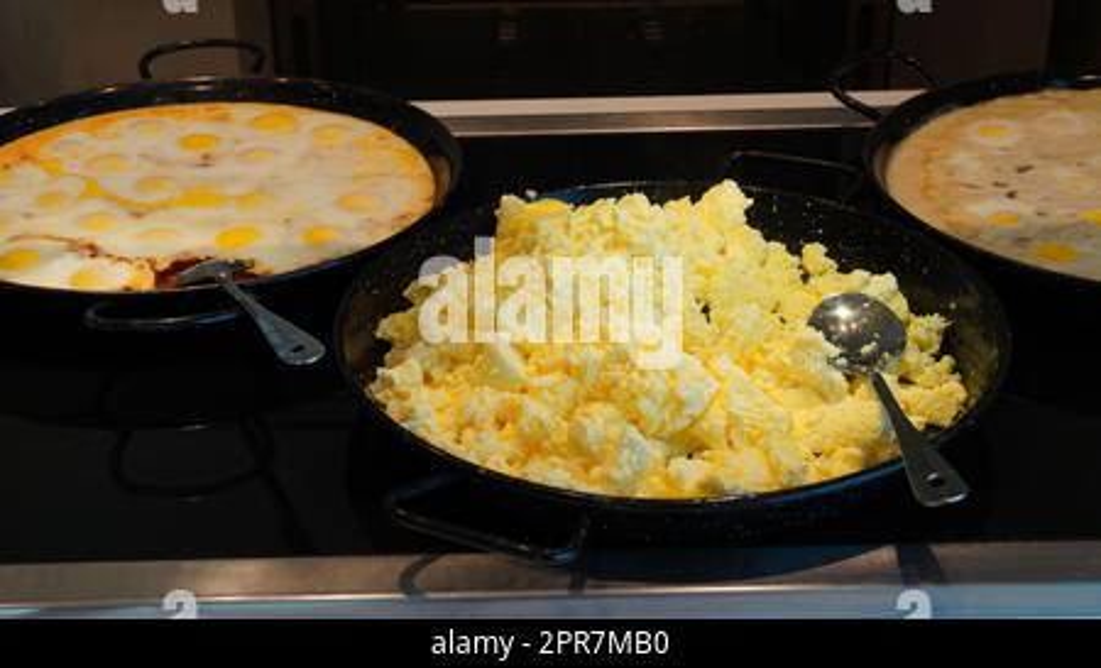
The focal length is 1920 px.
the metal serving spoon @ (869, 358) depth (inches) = 48
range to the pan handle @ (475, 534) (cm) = 107
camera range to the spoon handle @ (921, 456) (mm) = 1088
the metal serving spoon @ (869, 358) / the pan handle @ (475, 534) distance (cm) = 31
